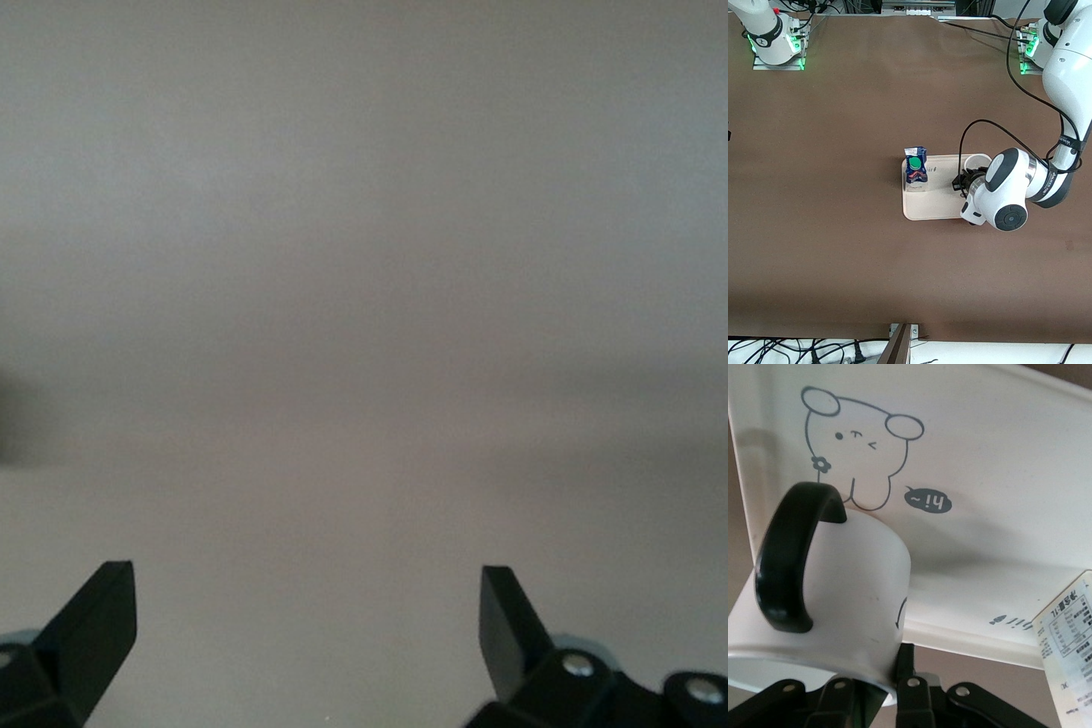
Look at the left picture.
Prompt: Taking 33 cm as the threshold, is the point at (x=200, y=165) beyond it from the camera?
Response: yes

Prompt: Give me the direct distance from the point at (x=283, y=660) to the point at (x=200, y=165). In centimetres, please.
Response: 49 cm

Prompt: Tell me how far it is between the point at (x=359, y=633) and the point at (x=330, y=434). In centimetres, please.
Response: 21 cm

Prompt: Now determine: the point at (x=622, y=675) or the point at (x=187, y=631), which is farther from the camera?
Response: the point at (x=187, y=631)

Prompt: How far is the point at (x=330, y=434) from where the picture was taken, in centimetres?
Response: 55 cm

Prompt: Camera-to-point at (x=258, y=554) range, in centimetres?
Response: 58 cm

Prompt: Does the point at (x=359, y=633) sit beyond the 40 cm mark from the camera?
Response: yes

